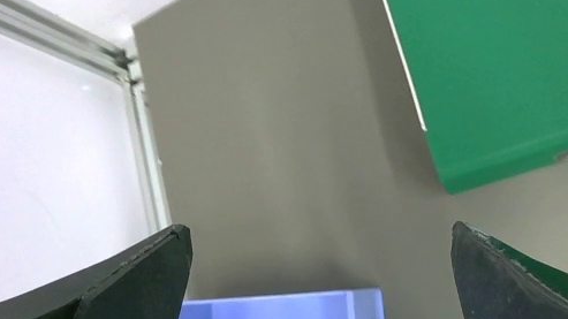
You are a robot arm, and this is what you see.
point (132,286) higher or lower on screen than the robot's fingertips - Lower
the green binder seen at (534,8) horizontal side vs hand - Right
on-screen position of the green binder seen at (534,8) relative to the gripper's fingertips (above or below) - Above
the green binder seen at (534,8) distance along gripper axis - 18.0 centimetres
